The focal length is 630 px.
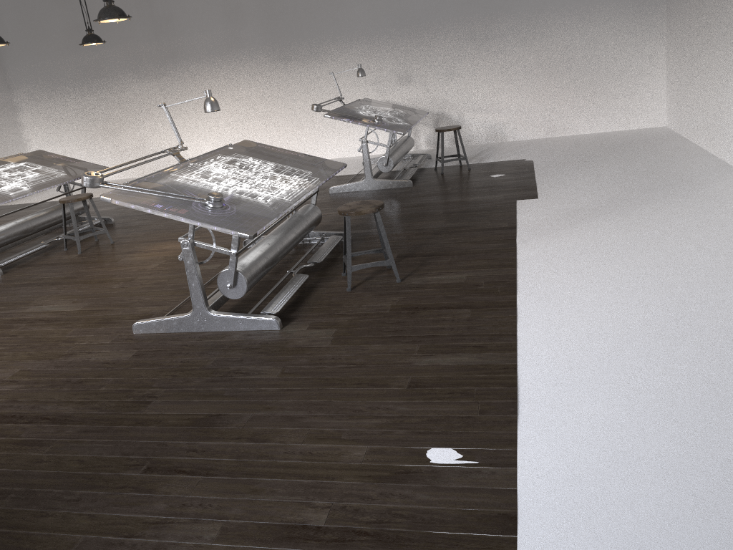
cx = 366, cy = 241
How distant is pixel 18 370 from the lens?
363 cm

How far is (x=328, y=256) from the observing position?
196 inches

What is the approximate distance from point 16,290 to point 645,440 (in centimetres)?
487

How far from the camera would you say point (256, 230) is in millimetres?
3466

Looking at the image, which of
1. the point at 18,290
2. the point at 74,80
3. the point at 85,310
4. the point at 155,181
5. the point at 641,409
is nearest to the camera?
the point at 641,409

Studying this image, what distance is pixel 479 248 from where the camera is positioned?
184 inches

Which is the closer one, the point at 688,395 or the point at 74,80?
the point at 688,395

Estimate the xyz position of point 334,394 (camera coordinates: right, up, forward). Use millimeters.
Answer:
(-146, -698, 2906)

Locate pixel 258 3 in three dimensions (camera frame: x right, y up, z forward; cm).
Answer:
(-161, 356, 950)

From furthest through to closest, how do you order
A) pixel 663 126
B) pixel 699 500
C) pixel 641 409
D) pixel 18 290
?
1. pixel 663 126
2. pixel 18 290
3. pixel 641 409
4. pixel 699 500

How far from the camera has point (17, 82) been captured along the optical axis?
1080 centimetres

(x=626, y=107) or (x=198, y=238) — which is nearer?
(x=198, y=238)

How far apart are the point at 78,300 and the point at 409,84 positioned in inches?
239

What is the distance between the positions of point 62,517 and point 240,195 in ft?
7.00

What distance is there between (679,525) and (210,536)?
1.48 metres

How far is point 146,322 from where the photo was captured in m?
3.90

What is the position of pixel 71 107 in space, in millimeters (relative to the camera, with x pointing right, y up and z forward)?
(-4992, 2266, 10718)

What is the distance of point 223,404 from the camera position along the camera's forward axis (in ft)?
9.66

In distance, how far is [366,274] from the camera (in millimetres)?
4451

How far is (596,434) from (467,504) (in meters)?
0.61

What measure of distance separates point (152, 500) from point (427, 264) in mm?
2598

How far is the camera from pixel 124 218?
754 centimetres

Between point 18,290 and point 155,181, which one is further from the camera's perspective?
point 18,290
